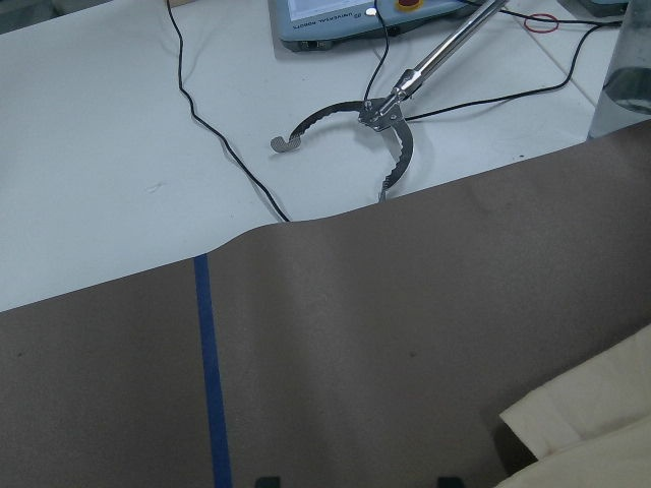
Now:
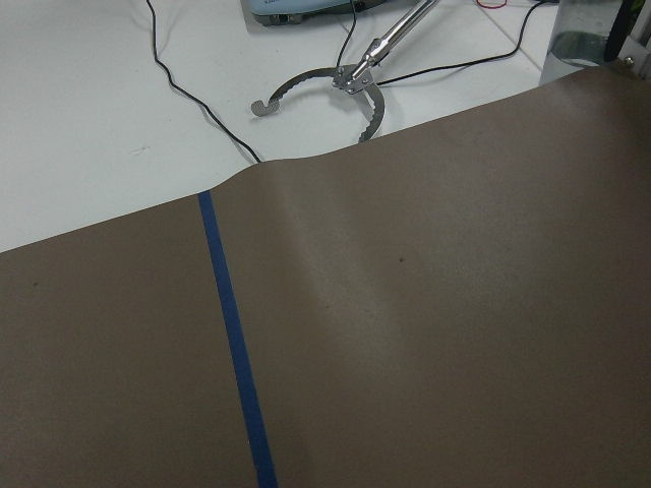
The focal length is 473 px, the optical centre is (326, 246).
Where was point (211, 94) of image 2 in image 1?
[232, 126]
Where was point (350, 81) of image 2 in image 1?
[377, 117]
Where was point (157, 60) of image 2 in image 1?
[181, 88]
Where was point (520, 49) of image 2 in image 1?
[571, 80]
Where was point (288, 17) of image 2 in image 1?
[317, 43]
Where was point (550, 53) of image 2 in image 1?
[605, 92]
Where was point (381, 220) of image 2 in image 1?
[393, 302]
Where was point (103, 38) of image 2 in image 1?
[130, 63]
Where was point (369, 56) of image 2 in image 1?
[399, 90]
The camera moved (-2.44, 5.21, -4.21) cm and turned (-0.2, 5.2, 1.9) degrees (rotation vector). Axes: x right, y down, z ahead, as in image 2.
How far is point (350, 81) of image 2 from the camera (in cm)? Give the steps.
Same point in image 1: (377, 117)
Lens distortion: small
With the camera's turn undone = (377, 117) rotated by (0.2, -5.2, -1.9) degrees = (330, 115)
Parallax in y = 115 - 81 = 34 px
Pixels from centre = 115 - 246 = -131 px
Depth = (focal length * move down - pixels from centre * move ahead) / parallax = (473 * 5.21 - (-131) * (-4.21)) / 34 = (2464.33 - 551.51) / 34 = 1912.82 / 34 = 56.3 cm
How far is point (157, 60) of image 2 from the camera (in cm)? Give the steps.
Same point in image 1: (181, 88)
Lens distortion: small
With the camera's turn undone = (181, 88) rotated by (0.2, -5.2, -1.9) degrees = (127, 87)
Parallax in x = 127 - 157 = -30 px
Pixels from centre = 127 - 326 = -199 px
Depth = (focal length * move right - pixels from centre * move ahead) / parallax = (473 * (-2.44) - (-199) * (-4.21)) / (-30) = (-1154.12 - 837.79) / (-30) = -1991.91 / (-30) = 66.4 cm
